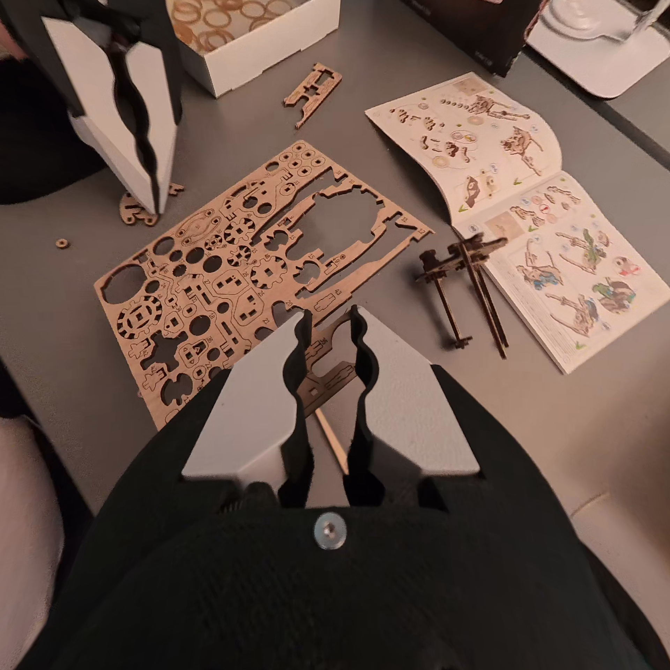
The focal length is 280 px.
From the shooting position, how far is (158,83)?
0.192m

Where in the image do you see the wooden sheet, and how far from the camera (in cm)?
(232, 268), 17.3 cm

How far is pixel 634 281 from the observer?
0.826ft

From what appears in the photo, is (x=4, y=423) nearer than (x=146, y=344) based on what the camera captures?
No

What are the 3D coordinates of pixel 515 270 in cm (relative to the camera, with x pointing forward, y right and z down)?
(24.4, 15.7, -5.6)

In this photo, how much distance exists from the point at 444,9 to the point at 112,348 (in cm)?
46.7

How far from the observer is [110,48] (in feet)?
0.615

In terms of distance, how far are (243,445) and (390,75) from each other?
38.7 cm

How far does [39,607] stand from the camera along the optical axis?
224 mm

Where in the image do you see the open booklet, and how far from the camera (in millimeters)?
[526,203], 263 millimeters

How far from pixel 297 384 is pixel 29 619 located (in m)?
0.320

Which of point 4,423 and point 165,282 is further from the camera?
point 4,423

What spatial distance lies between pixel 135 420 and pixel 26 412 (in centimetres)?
19.8

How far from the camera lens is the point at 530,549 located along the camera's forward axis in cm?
5.1

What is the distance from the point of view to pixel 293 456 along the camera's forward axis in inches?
2.85

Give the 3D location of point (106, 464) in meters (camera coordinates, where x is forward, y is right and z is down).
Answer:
(0.181, -0.147, 0.084)

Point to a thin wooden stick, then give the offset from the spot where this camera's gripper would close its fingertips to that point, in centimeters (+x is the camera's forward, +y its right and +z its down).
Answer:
(332, 440), offset (4.2, 0.0, 8.7)

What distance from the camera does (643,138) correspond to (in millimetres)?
304

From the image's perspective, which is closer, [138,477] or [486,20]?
[138,477]

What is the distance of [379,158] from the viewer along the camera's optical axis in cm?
26.7
